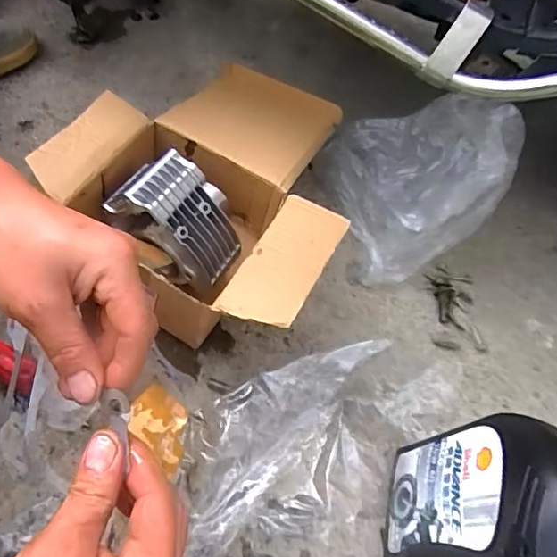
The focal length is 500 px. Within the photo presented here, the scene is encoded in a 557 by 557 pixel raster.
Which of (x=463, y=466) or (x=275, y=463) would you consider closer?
(x=463, y=466)

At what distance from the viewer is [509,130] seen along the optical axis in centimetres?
50.2

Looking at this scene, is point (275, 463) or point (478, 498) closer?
point (478, 498)

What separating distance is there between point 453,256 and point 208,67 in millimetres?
416

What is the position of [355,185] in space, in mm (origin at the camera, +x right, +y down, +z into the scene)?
(90, -118, 631)

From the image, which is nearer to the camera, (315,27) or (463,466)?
(463,466)

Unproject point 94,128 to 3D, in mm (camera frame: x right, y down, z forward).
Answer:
(-193, -158, 485)

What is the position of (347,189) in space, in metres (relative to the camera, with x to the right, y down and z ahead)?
(0.080, -0.111, 0.624)

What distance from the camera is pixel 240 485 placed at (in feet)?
1.574

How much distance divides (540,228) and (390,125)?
0.779 feet

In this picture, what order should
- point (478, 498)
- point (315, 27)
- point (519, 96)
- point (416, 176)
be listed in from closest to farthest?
point (478, 498) → point (519, 96) → point (416, 176) → point (315, 27)

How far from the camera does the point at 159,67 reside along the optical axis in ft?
2.300

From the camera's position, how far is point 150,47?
715 mm

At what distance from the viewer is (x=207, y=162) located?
0.533m

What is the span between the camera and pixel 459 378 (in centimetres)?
57.6

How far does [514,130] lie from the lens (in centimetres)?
50.4

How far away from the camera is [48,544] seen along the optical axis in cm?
23.2

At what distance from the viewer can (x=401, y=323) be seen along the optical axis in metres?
0.596

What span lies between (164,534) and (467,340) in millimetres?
430

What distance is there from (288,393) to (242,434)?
58 mm

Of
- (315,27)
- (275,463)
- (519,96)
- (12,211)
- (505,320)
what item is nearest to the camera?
(12,211)

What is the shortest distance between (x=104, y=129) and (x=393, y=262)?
0.351 m

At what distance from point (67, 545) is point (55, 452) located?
0.264 metres
